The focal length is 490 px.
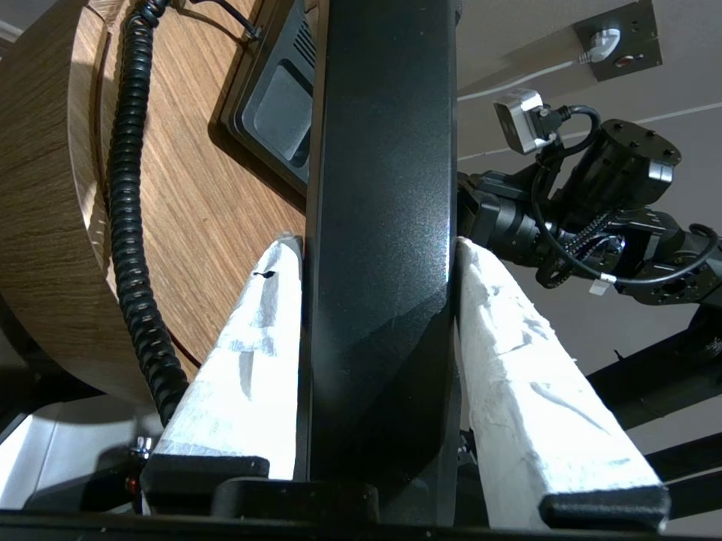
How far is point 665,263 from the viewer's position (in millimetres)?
403

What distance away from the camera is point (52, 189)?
25.3 cm

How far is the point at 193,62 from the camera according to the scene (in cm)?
31.2

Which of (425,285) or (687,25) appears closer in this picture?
(425,285)

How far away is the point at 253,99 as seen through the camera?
0.313 m

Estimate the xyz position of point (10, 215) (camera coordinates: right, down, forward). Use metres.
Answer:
(-0.212, -0.033, 0.286)

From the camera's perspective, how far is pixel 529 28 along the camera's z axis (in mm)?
687

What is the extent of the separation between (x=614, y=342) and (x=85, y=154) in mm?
889

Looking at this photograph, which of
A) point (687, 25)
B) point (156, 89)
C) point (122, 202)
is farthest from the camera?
point (687, 25)

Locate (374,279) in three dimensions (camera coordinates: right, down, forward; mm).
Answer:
(3, 2, 99)

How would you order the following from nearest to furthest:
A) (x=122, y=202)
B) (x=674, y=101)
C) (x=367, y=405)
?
(x=367, y=405)
(x=122, y=202)
(x=674, y=101)

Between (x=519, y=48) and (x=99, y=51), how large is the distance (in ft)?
2.080

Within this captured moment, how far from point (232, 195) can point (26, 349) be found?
23.39 inches

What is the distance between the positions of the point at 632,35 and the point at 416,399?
76.7 centimetres

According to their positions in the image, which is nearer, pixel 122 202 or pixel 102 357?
pixel 122 202

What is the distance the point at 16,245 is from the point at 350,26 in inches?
11.14

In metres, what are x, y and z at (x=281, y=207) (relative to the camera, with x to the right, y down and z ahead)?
(-0.060, -0.048, 0.375)

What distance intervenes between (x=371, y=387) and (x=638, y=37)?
781 mm

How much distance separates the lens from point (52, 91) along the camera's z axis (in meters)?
0.249

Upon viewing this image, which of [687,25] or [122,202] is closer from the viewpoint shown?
[122,202]

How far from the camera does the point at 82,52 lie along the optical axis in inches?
9.83

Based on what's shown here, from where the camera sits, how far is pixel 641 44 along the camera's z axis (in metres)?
0.708

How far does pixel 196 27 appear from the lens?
317mm
